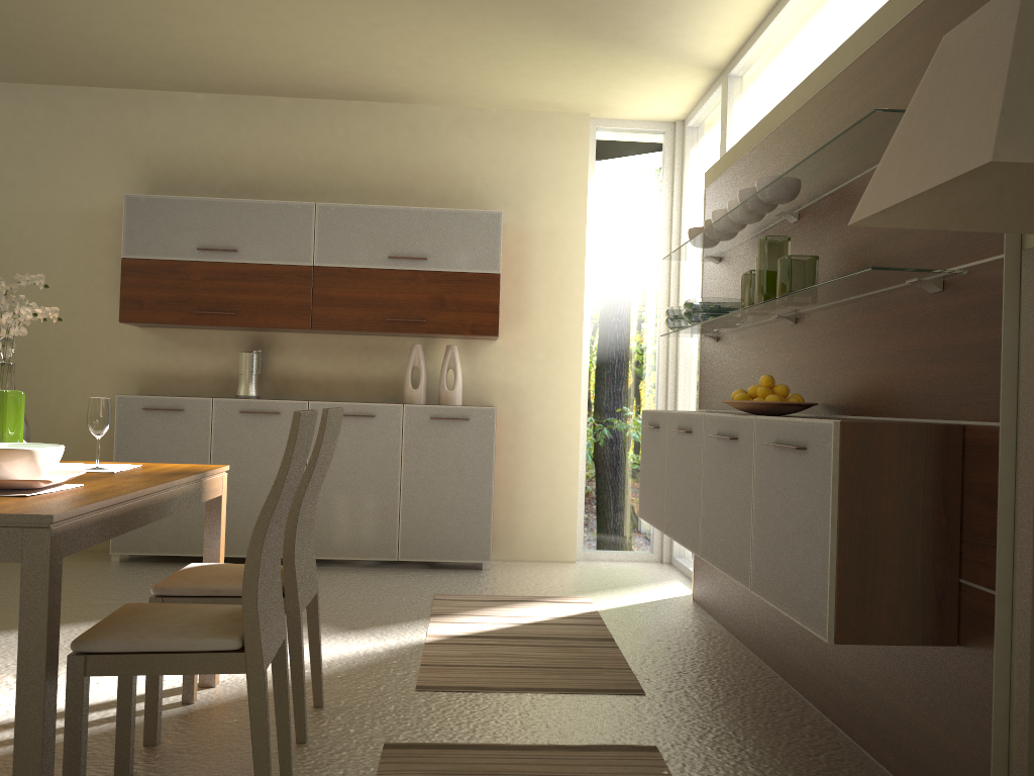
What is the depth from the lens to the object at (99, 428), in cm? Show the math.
Edges: (98, 397), (99, 471)
Actual span across the line of sight ≈ 24.2 cm
Span in pixels = √((99 − 98)² + (471 − 397)²) = 74 px
Focal length ≈ 900 px
Distance = focal length × actual span ÷ span in pixels = 900 × 24.2 ÷ 74 = 294.3 cm
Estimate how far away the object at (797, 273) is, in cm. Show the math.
Edges: (793, 255), (793, 293)
Actual span across the line of sight ≈ 13.2 cm
Span in pixels = 293 − 255 = 38 px
Distance = focal length × actual span ÷ span in pixels = 900 × 13.2 ÷ 38 = 312.6 cm
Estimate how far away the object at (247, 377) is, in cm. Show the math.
Edges: (251, 351), (247, 398)
Actual span across the line of sight ≈ 29.8 cm
Span in pixels = √((251 − 247)² + (398 − 351)²) = 47 px
Distance = focal length × actual span ÷ span in pixels = 900 × 29.8 ÷ 47 = 570.6 cm
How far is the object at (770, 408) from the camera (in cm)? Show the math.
Edges: (722, 401), (811, 406)
Actual span across the line of sight ≈ 32.3 cm
Span in pixels = √((811 − 722)² + (406 − 401)²) = 89 px
Distance = focal length × actual span ÷ span in pixels = 900 × 32.3 ÷ 89 = 326.6 cm
